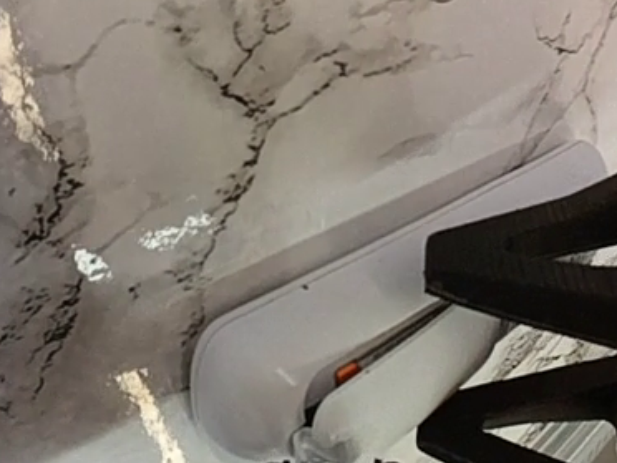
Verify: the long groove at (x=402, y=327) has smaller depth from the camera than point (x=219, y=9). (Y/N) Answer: N
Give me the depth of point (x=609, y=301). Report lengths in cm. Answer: about 8.1 centimeters
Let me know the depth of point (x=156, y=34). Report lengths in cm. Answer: about 8.2 centimeters
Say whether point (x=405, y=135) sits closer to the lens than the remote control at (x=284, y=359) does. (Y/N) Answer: N
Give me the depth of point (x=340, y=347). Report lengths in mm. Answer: about 106 millimeters
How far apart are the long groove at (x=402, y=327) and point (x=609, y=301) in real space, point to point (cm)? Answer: about 4.4 centimeters
